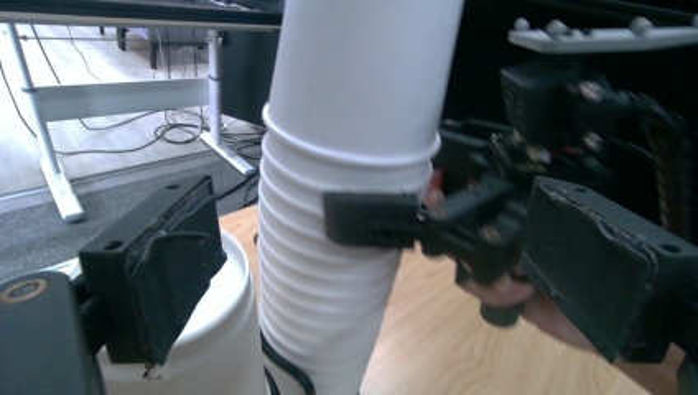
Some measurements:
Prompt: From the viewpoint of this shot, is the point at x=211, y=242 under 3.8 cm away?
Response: no

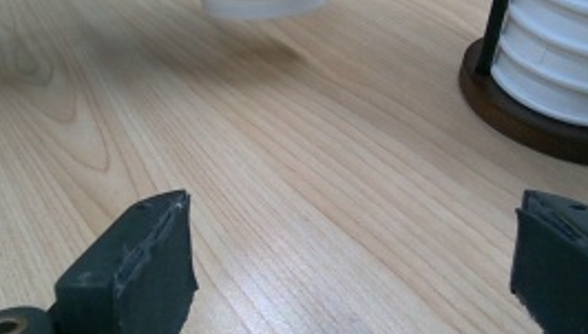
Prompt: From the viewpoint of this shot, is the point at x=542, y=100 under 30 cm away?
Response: yes

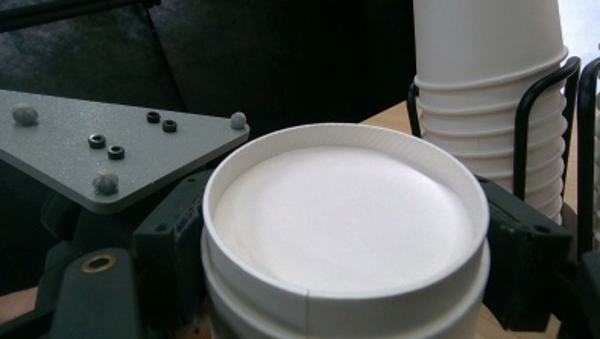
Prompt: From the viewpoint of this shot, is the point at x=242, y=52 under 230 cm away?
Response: yes

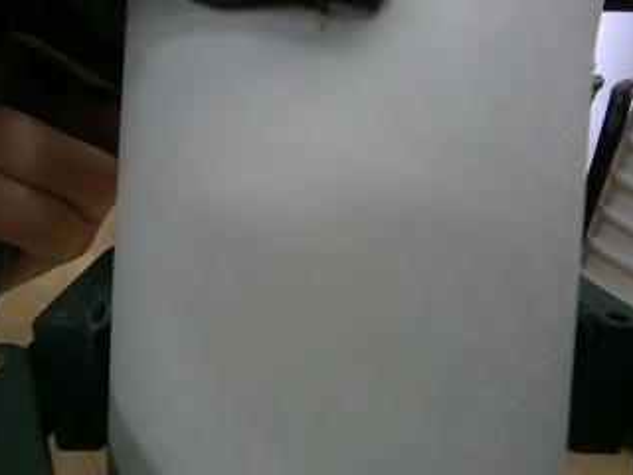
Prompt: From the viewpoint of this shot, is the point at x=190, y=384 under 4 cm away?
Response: no

